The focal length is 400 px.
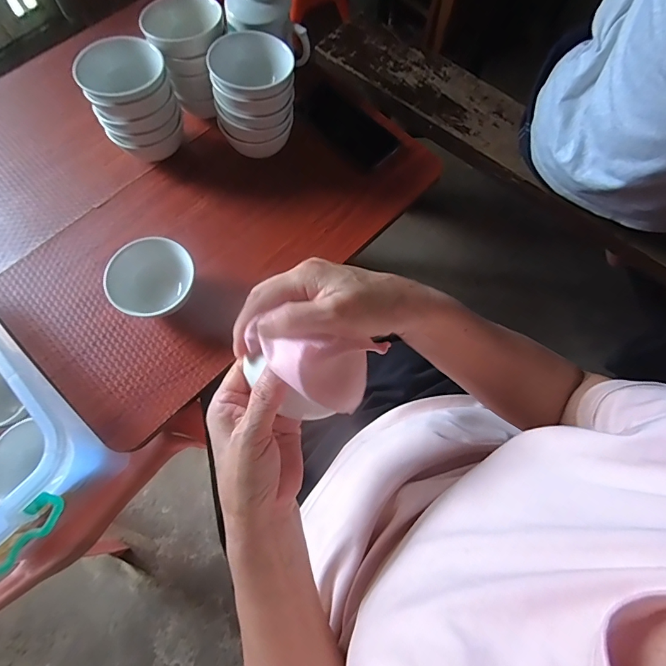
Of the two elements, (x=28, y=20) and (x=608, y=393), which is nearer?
(x=608, y=393)

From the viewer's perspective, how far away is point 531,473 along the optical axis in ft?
0.878

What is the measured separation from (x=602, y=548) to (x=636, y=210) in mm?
456

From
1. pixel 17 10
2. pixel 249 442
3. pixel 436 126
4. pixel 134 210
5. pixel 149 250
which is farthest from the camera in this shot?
pixel 17 10

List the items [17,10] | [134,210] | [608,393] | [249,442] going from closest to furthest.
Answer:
[249,442] → [608,393] → [134,210] → [17,10]

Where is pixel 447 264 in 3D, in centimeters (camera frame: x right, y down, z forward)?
(32.6, -19.5, 114.4)

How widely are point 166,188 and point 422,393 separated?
17.23 inches

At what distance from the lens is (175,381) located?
47.1 centimetres

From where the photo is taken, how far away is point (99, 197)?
1.776 feet

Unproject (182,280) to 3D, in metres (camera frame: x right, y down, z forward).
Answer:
(-0.178, -0.062, 0.475)

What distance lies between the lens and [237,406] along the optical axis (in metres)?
0.290

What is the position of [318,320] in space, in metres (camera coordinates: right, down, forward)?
(-0.010, -0.008, 0.262)

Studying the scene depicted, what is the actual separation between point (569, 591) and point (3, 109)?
838 millimetres

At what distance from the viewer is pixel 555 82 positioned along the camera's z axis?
489 mm

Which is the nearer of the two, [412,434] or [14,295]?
[412,434]

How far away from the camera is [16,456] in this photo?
461 millimetres

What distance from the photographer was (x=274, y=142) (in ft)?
1.777

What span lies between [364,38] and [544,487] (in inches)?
29.89

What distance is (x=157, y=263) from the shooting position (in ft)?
1.532

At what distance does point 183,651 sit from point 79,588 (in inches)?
10.00

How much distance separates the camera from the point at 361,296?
267 mm

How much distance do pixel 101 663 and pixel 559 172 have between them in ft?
3.899

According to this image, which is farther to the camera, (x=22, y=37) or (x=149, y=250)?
(x=22, y=37)
